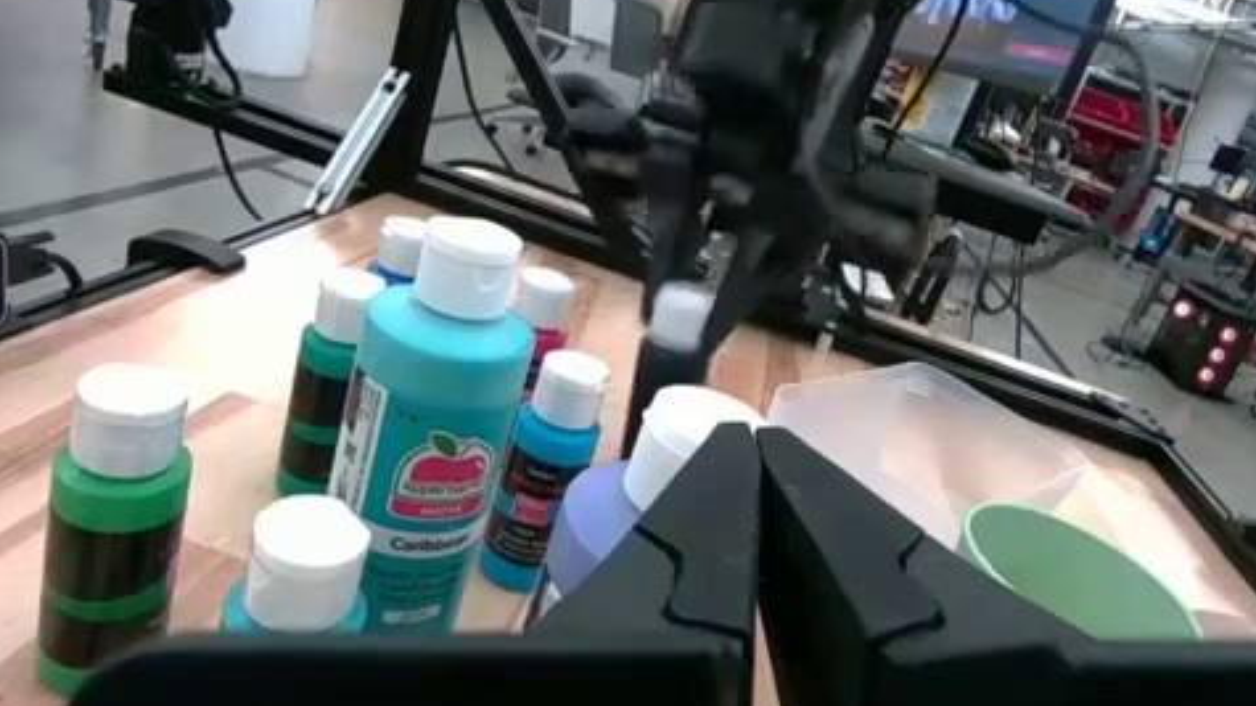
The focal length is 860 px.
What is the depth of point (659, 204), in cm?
40.4
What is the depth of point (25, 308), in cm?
42.3
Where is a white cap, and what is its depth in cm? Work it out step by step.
Location: (130, 397)
Opposite edges: (122, 476), (135, 366)
Span in the image = √((135 - 122)² + (476 - 366)²) = 111 px
Real span ≈ 3.1 cm
Depth = focal length × real span / span in the image = 860 × 3.1 / 111 = 24.0 cm
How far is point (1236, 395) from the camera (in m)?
4.44
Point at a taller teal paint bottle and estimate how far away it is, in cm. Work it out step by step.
Location: (448, 347)
Opposite edges: (347, 406), (506, 445)
Span in the image = √((506 - 347)² + (445 - 406)²) = 164 px
Real span ≈ 4.7 cm
Depth = focal length × real span / span in the image = 860 × 4.7 / 164 = 24.6 cm
